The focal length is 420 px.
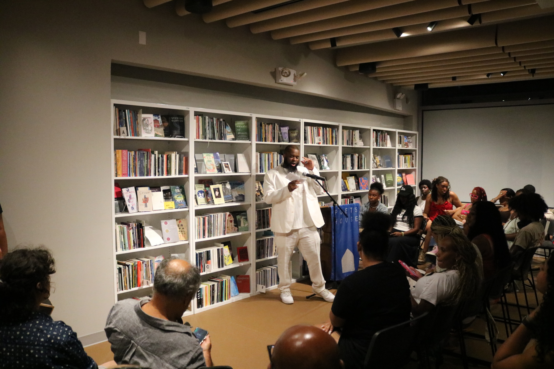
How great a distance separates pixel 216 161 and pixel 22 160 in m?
2.06

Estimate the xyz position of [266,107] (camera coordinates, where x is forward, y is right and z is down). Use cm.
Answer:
(580, -15, -107)

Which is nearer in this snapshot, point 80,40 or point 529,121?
point 80,40

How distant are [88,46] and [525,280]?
19.3 ft

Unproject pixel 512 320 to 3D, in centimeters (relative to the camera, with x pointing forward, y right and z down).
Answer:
(423, 238, 138)

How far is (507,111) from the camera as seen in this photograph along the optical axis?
8266 millimetres

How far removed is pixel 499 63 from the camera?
240 inches

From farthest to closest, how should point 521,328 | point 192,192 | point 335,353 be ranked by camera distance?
point 192,192
point 521,328
point 335,353

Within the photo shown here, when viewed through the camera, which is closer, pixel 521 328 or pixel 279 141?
pixel 521 328

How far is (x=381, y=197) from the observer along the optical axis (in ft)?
25.1

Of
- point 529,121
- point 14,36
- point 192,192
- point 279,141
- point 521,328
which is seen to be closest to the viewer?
point 521,328

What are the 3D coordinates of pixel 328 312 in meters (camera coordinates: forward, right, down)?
(4.57, 0.56, 1.40)

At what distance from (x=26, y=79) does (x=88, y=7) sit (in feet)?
2.71

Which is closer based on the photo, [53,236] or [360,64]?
[53,236]

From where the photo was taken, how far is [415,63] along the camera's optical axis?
20.6ft

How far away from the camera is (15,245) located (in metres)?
3.33

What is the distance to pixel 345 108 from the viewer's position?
7.35m

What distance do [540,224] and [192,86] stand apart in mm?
4106

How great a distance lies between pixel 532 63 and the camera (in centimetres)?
629

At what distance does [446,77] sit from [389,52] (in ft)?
7.08

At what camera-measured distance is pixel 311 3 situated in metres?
3.96

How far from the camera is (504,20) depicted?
5.03 m

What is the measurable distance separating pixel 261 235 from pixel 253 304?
103 cm
